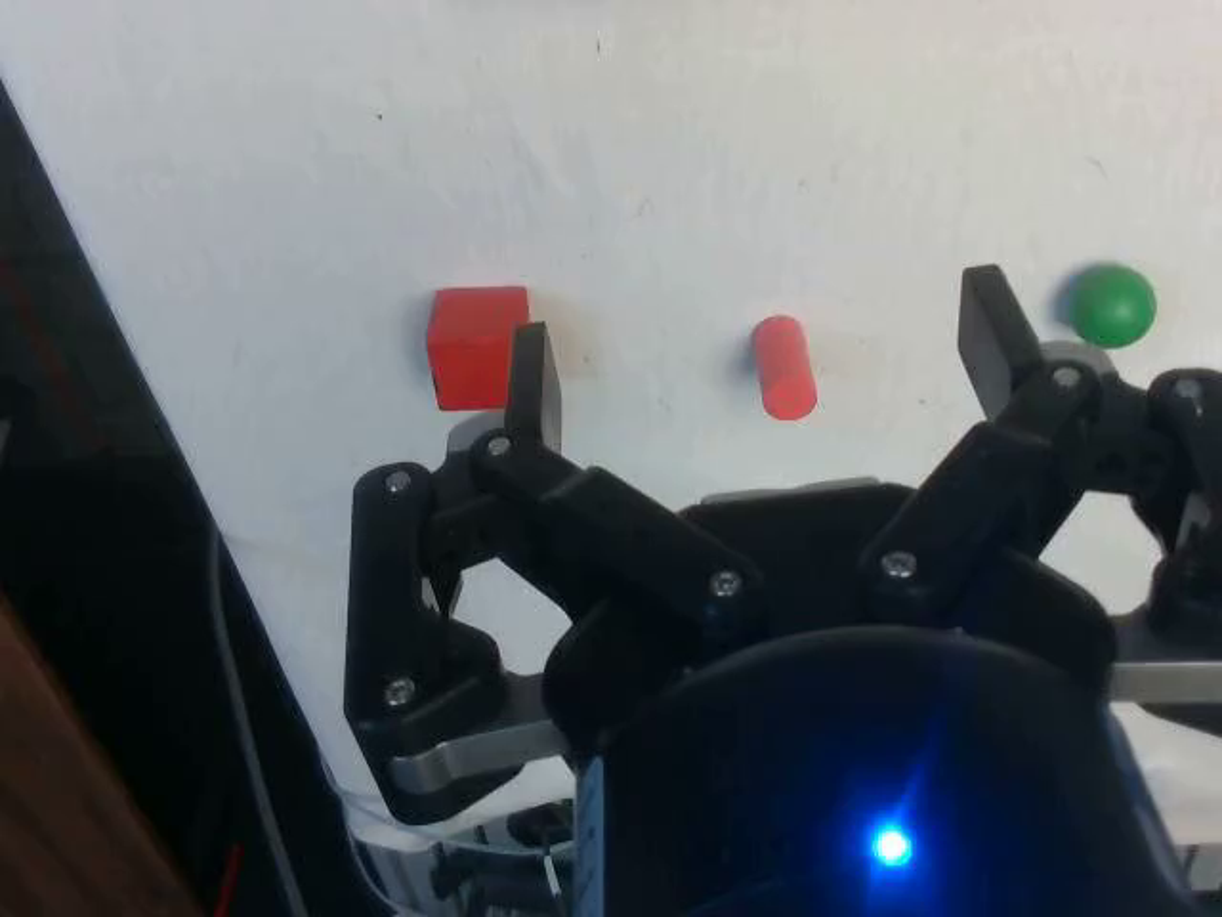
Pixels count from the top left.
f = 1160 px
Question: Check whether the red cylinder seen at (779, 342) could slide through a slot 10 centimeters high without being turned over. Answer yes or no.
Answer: yes

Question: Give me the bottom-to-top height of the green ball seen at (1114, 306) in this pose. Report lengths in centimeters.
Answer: 3.7

